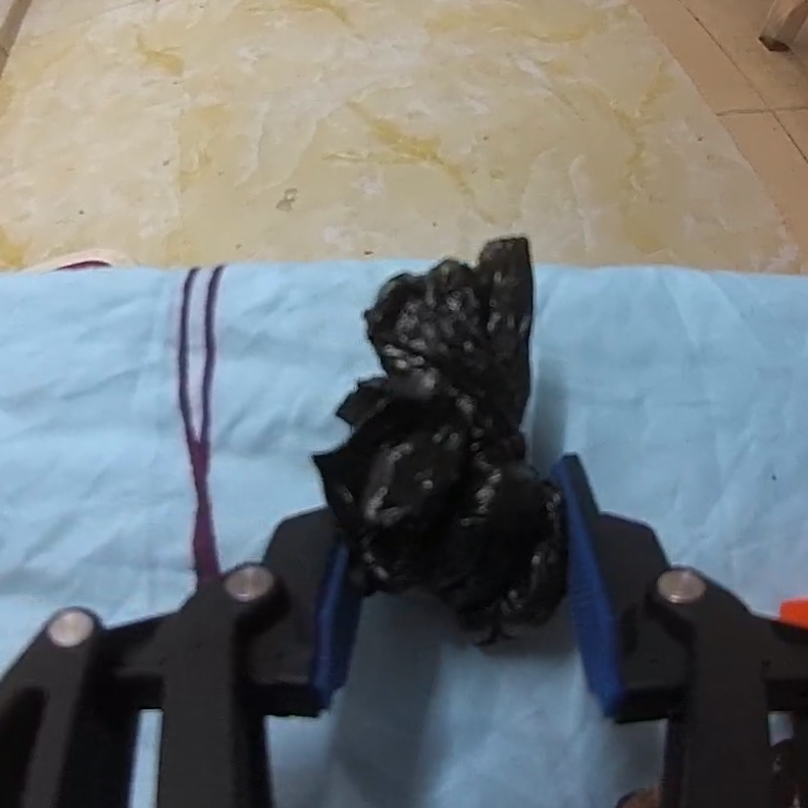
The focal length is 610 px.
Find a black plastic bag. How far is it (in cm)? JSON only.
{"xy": [434, 496], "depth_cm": 9.4}
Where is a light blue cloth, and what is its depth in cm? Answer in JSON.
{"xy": [10, 452], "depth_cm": 11.8}
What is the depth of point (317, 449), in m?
0.128
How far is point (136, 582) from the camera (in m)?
0.110
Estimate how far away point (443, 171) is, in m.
1.143
